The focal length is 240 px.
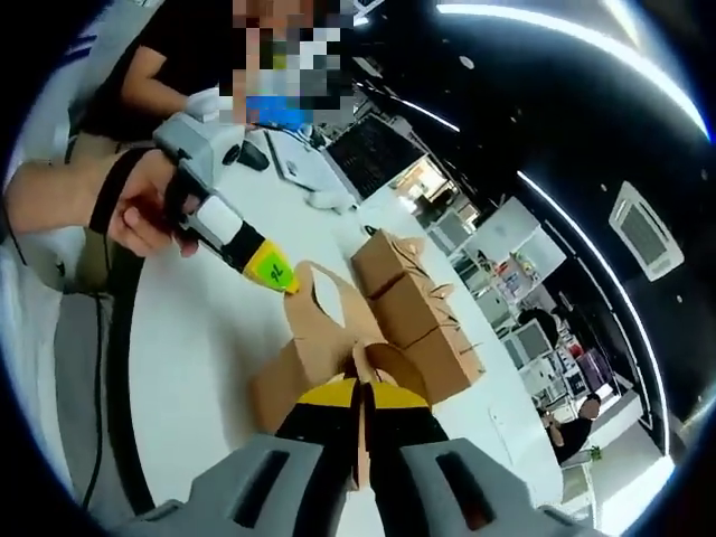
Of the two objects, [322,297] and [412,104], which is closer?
[322,297]

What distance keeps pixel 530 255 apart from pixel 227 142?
4355 mm

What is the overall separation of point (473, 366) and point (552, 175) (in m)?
3.943

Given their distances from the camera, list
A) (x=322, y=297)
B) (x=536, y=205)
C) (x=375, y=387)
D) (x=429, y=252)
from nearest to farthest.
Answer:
(x=375, y=387) → (x=322, y=297) → (x=429, y=252) → (x=536, y=205)

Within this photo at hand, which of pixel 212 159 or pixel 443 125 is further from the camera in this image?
pixel 443 125

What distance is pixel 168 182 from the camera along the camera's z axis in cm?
11.5

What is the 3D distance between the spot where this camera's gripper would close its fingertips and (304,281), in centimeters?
10.3

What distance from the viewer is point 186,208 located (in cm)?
12.2

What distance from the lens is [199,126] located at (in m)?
0.122

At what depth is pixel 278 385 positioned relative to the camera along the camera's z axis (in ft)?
0.474

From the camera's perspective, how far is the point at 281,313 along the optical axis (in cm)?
24.6

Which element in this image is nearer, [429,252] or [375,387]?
[375,387]

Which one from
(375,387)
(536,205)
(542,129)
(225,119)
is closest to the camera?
(375,387)

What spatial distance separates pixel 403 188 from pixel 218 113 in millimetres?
5197

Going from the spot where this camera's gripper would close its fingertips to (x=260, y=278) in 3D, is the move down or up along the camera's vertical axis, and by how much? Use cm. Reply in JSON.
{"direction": "up", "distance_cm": 5.0}

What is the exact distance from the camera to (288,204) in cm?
41.9

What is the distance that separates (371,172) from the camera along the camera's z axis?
0.649 m

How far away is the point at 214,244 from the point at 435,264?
2.926 feet

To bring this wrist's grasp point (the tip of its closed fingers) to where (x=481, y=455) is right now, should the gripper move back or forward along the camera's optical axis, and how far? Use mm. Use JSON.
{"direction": "back", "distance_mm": 81}

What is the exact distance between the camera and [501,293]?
2.920m

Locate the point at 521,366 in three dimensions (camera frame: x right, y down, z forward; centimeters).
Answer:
(177.8, 107.5, 202.2)

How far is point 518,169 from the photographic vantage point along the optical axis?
3421mm

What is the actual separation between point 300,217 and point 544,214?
5.530m

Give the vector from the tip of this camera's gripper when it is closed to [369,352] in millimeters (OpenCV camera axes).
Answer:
(-6, 2, 28)

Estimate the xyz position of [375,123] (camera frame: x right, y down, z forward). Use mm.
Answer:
(46, -515, 713)

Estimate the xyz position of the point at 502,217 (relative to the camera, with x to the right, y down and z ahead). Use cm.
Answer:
(327.5, -122.4, 469.4)

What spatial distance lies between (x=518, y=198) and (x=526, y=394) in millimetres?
5129
